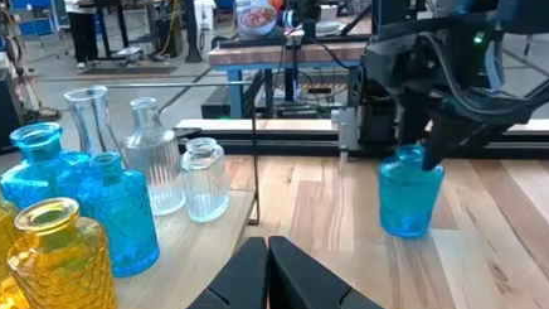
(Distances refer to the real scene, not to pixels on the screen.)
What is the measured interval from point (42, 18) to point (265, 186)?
5.324m

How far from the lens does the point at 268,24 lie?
1.810m

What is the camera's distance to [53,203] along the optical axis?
0.955ft

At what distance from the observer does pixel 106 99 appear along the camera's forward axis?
1.486 ft

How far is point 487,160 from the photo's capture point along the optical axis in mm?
662

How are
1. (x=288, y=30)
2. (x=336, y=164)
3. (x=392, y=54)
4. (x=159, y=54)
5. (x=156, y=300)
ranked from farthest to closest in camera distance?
1. (x=159, y=54)
2. (x=288, y=30)
3. (x=336, y=164)
4. (x=392, y=54)
5. (x=156, y=300)

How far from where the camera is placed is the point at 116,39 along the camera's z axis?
207.10 inches

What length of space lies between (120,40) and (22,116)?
2.373 meters

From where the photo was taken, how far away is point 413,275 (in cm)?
42.3

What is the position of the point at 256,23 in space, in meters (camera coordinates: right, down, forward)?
(-0.085, -0.566, 1.822)

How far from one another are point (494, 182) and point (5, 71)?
3651mm

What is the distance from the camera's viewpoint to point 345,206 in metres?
0.554

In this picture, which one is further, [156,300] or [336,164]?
[336,164]

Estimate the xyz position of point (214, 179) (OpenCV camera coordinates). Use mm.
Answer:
(-67, 28, 447)

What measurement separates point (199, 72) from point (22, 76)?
187.2 cm

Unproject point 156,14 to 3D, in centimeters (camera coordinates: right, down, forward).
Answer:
(-144.9, -170.7, 500.2)

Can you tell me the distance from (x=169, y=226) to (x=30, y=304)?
174 mm

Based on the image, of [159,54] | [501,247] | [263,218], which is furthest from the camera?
[159,54]

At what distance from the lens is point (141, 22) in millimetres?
5347

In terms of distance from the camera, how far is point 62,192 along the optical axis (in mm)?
348

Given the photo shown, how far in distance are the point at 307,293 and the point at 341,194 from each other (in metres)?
0.516

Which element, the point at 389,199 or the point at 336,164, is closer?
the point at 389,199

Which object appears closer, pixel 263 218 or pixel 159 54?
pixel 263 218
